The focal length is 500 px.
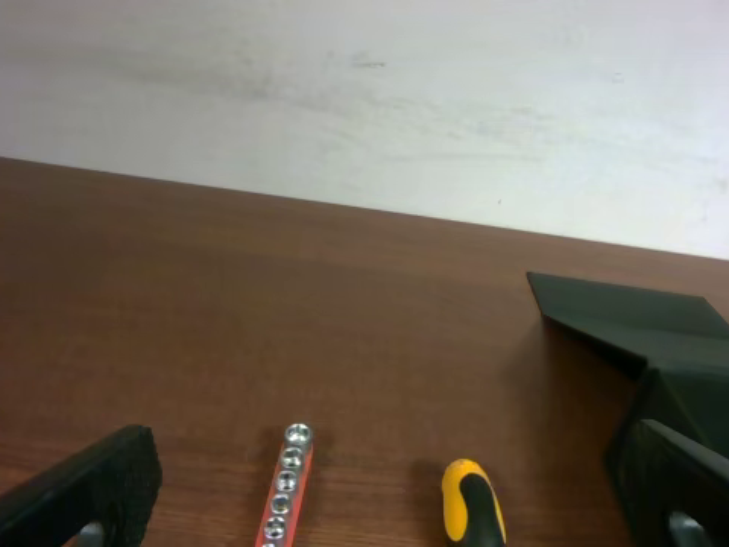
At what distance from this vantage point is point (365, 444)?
0.31m

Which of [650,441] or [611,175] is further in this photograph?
[611,175]

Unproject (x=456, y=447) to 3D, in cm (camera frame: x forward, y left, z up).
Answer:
(31.1, -5.9, -11.1)

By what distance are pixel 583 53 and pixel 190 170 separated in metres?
0.48

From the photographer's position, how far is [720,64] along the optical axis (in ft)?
1.70

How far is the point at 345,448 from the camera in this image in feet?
0.99

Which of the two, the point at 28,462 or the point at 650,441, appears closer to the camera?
the point at 650,441

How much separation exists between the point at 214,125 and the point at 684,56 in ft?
1.76

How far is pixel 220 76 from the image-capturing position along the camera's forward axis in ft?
1.85

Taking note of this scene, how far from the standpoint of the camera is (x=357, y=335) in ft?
1.31

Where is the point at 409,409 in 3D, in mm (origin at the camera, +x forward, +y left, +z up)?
(336, -31, -93)

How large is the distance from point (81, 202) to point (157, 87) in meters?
0.15

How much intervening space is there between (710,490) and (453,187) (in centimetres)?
56.5

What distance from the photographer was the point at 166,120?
0.59m

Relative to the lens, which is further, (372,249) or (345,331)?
(372,249)

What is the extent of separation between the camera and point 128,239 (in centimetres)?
48.9

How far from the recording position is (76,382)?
0.32 metres
